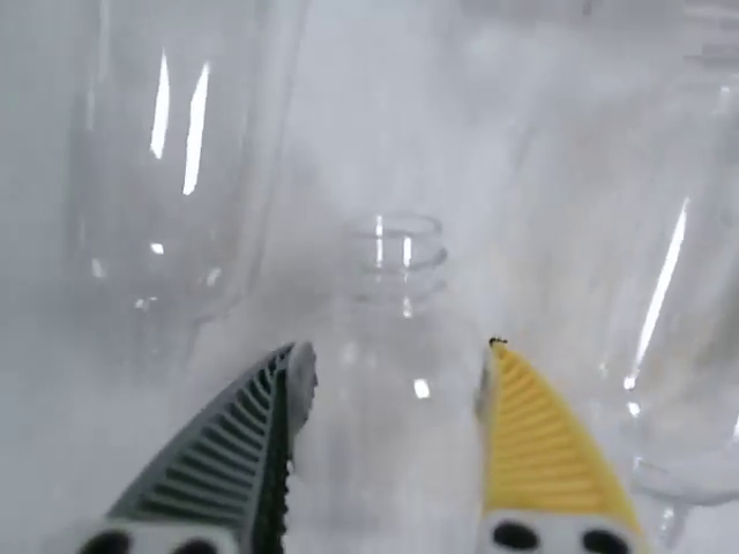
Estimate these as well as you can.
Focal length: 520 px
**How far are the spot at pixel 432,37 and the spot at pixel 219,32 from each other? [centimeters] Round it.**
5

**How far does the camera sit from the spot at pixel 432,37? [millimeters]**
130

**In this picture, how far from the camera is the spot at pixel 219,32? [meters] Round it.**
0.13

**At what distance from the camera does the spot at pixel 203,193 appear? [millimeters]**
140

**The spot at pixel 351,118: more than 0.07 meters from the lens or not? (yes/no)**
yes

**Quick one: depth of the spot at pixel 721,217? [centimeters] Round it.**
14

